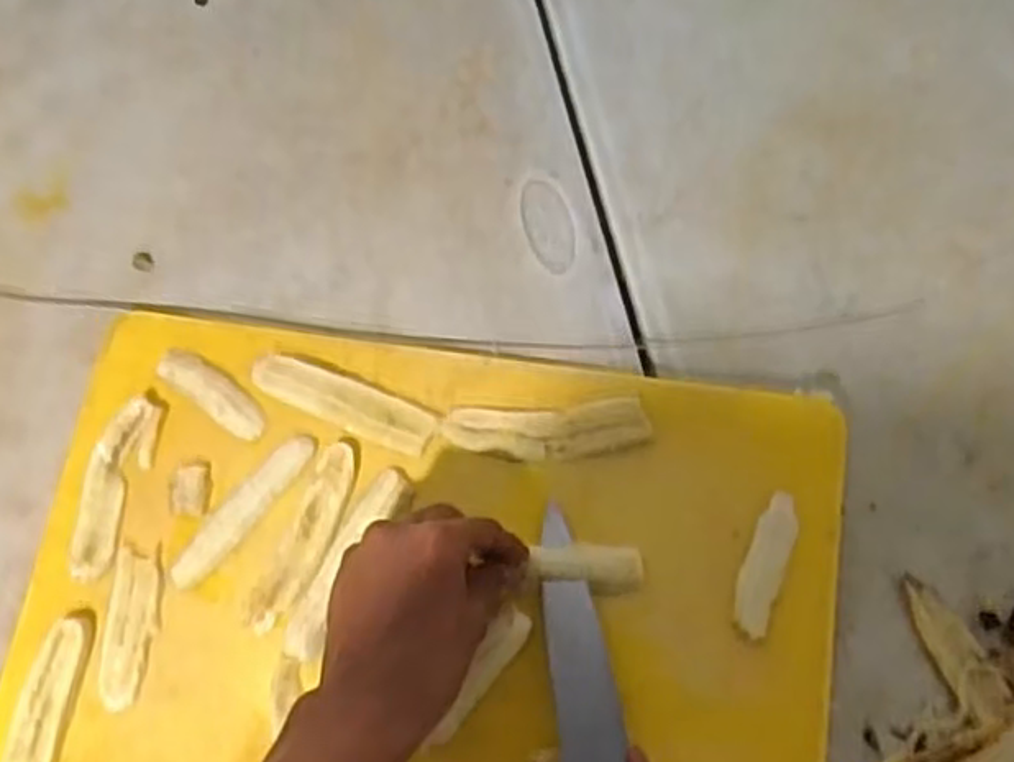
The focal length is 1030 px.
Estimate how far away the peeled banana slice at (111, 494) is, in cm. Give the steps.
Endpoints: (149, 395), (73, 577)
True span ≈ 11.5 cm
Apparent span = √((149 − 73)² + (577 − 395)²) = 197 px
Depth = focal length × true span ÷ apparent span = 1030 × 11.5 ÷ 197 = 60.1 cm
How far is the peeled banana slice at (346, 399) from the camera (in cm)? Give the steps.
Endpoints: (254, 363), (430, 439)
True span ≈ 11.3 cm
Apparent span = √((430 − 254)² + (439 − 363)²) = 192 px
Depth = focal length × true span ÷ apparent span = 1030 × 11.3 ÷ 192 = 60.6 cm
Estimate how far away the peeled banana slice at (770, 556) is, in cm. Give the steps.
Endpoints: (787, 493), (743, 632)
True span ≈ 8.0 cm
Apparent span = √((787 − 743)² + (632 − 493)²) = 146 px
Depth = focal length × true span ÷ apparent span = 1030 × 8.0 ÷ 146 = 56.4 cm
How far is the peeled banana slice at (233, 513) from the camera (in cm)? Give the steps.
Endpoints: (311, 438), (173, 584)
True span ≈ 11.5 cm
Apparent span = √((311 − 173)² + (584 − 438)²) = 201 px
Depth = focal length × true span ÷ apparent span = 1030 × 11.5 ÷ 201 = 58.9 cm
